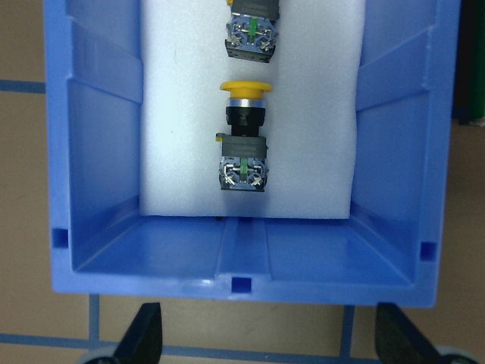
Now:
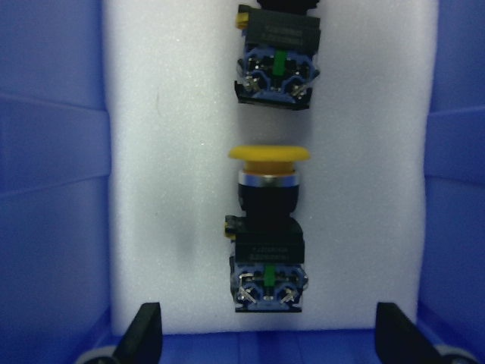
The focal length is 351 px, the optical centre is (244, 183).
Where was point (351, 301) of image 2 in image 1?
[303, 198]
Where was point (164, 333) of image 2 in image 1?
[174, 214]
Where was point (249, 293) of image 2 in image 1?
[230, 178]
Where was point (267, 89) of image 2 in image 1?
[244, 44]
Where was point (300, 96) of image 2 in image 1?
[266, 49]
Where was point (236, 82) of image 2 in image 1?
[226, 40]
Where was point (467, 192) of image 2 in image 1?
[373, 114]
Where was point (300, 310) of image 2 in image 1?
[264, 193]
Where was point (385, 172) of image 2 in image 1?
[328, 108]
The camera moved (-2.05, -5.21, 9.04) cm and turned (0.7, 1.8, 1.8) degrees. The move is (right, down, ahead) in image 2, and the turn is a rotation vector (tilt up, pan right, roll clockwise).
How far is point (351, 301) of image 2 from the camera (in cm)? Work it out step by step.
Same point in image 1: (303, 198)
Lens distortion: small
With the camera's turn undone = (303, 198) rotated by (-0.7, -1.8, -1.8) degrees = (292, 201)
Shift in y = 201 - 301 = -100 px
Pixels from centre = 201 - 183 = 18 px
Depth = (focal length × move down - pixels from centre × move ahead) / shift = (351 × (-5.21) - 18 × 9.04) / (-100) = (-1828.71 - 162.72) / (-100) = -1991.43 / (-100) = 19.9 cm
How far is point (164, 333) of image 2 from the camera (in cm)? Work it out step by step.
Same point in image 1: (174, 214)
Lens distortion: small
With the camera's turn undone = (174, 214) rotated by (-0.7, -1.8, -1.8) degrees = (163, 221)
Shift in y = 221 - 333 = -112 px
Pixels from centre = 221 - 183 = 38 px
Depth = (focal length × move down - pixels from centre × move ahead) / shift = (351 × (-5.21) - 38 × 9.04) / (-112) = (-1828.71 - 343.52) / (-112) = -2172.23 / (-112) = 19.4 cm
